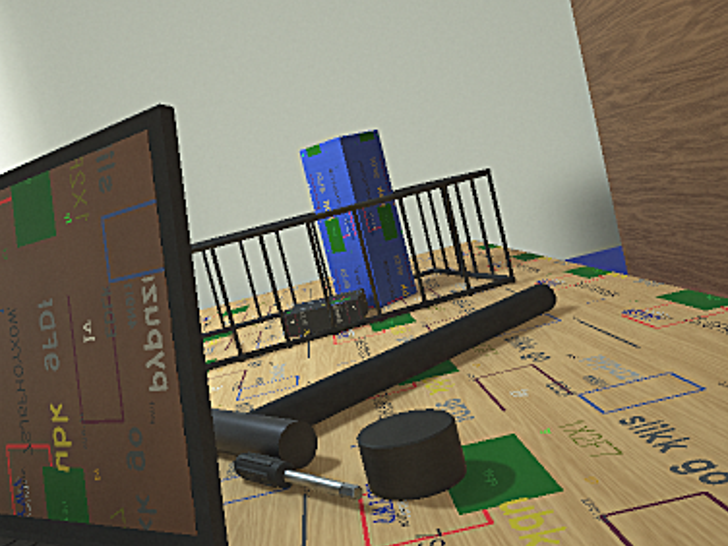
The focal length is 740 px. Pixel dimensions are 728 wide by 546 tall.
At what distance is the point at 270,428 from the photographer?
15.98 inches

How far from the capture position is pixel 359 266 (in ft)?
2.890

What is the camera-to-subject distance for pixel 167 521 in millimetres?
303

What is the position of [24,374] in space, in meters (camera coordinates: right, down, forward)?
(-0.174, 0.052, 0.360)

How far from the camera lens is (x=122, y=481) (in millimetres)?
319

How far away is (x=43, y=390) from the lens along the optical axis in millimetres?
351

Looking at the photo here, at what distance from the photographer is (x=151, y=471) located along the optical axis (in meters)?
0.308

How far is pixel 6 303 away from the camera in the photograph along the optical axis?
367 mm

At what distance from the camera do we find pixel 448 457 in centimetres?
33.5

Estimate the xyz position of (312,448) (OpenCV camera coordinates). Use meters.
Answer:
(-0.030, 0.098, 0.408)

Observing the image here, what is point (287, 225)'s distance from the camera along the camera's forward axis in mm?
752
